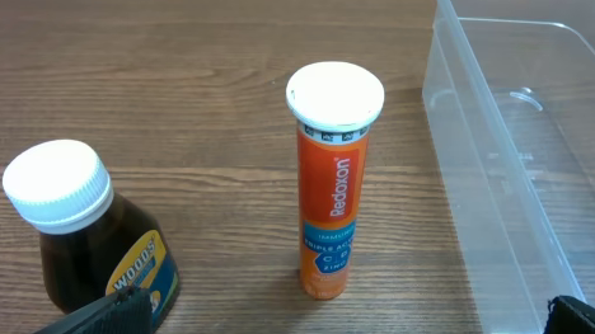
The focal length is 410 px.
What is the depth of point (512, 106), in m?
0.368
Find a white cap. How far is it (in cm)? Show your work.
Location: (56, 182)
Opposite edges: (33, 147), (86, 226)
Apparent size = √((86 - 33)² + (226 - 147)²) = 95 px
True size ≈ 3.4 cm
Depth = focal length · true size / apparent size = 410 · 3.4 / 95 = 14.7 cm
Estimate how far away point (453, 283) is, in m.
0.245
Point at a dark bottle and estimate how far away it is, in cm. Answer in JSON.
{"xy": [104, 247], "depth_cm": 16.0}
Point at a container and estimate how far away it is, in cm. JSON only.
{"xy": [590, 140], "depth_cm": 31.8}
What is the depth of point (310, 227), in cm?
18.1
